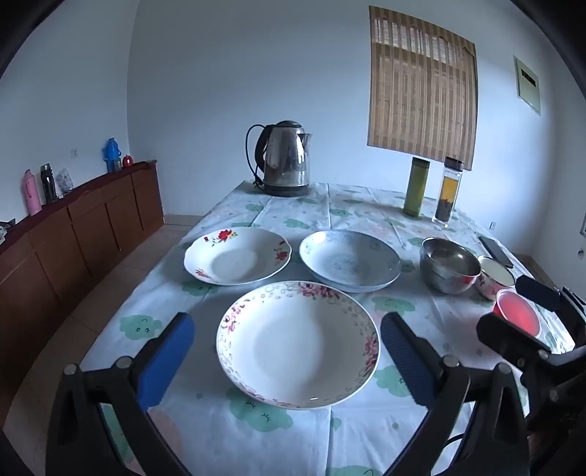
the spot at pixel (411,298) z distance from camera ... 12.1 in
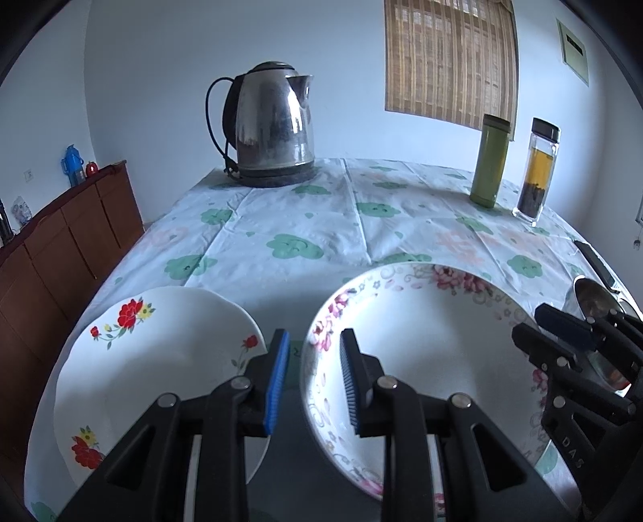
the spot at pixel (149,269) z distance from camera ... 9.6 in
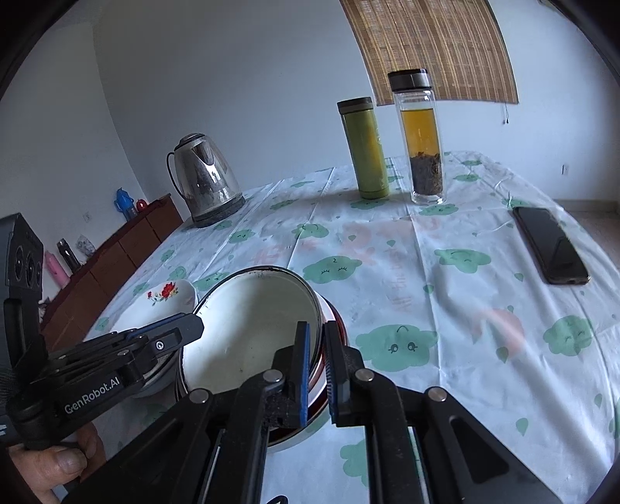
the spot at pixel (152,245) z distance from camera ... 75.5 in
